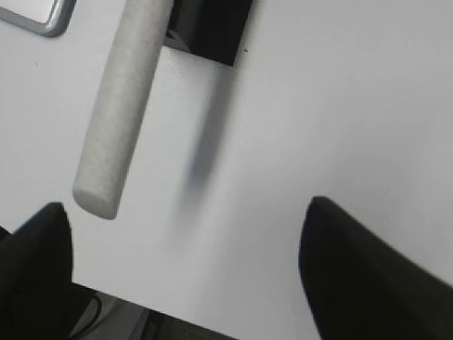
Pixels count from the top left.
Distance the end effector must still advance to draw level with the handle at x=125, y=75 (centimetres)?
The handle at x=125, y=75 is 7.2 centimetres ahead.

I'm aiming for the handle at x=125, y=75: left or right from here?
Looks like left.

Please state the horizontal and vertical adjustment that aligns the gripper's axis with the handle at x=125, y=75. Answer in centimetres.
Go 2.2 centimetres to the left and 2.4 centimetres up.

